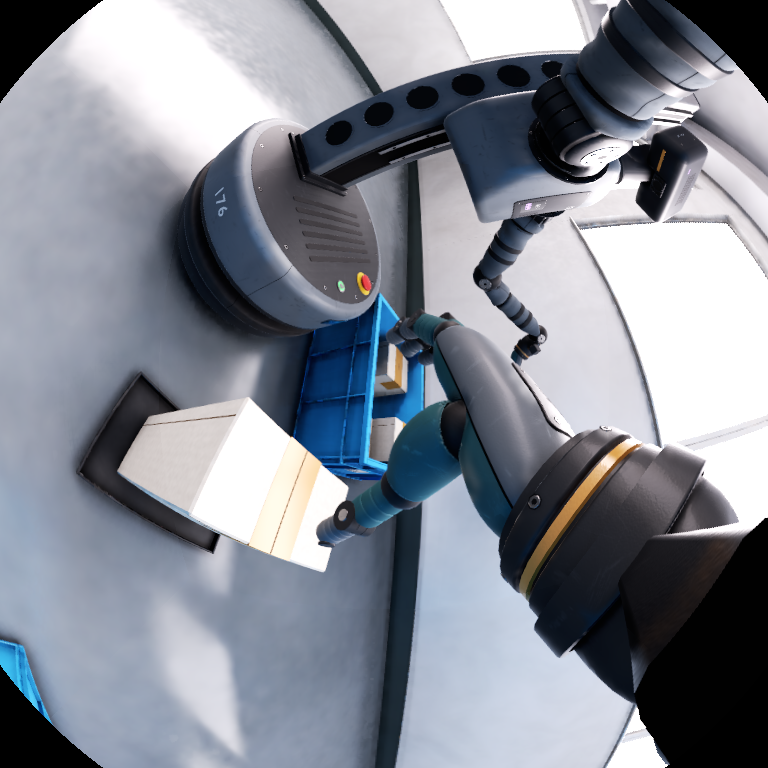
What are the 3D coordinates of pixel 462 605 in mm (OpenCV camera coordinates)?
(272, 769, 762)

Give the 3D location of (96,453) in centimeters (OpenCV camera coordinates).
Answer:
(-38.9, 9.4, 24.0)

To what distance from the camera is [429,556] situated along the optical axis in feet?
2.945

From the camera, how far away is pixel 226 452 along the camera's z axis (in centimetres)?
17.7

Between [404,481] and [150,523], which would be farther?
[150,523]

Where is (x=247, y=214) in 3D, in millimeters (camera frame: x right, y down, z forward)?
(-175, -217, 294)

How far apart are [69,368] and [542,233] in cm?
181.1

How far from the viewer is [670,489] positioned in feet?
0.108

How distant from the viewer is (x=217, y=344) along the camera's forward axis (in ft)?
1.533

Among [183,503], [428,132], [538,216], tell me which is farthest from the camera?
[538,216]

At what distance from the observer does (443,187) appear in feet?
5.937

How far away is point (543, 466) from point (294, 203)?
468mm

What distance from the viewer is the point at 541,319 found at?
1067 millimetres

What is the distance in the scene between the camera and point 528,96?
19.7cm

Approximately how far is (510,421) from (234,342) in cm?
54.5

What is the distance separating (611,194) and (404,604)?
2416 mm

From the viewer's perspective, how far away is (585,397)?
866 millimetres

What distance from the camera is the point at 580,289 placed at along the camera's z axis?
1023mm

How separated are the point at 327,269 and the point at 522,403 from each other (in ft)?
1.401

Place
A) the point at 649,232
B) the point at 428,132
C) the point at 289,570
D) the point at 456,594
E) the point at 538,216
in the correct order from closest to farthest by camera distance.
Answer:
1. the point at 428,132
2. the point at 538,216
3. the point at 289,570
4. the point at 456,594
5. the point at 649,232

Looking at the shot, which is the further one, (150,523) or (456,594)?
(456,594)

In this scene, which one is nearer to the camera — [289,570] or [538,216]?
[538,216]

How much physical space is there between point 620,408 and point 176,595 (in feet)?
4.285
